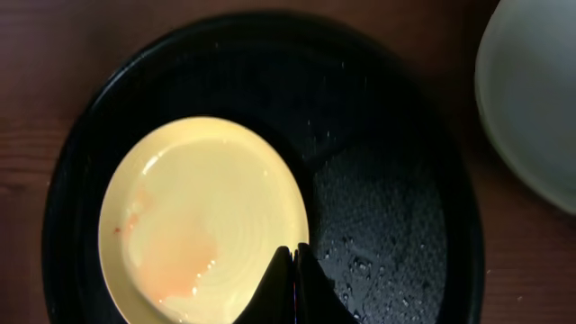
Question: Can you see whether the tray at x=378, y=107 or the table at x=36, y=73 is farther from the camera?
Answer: The table

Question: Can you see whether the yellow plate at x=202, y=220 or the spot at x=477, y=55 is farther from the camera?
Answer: The yellow plate at x=202, y=220

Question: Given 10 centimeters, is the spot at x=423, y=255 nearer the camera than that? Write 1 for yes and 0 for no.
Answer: 0

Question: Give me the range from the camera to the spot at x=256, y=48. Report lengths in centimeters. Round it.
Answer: About 25 centimeters

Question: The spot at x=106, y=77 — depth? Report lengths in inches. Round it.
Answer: About 12 inches

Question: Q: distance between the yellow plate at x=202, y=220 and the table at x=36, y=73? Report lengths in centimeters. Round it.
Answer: About 27 centimeters

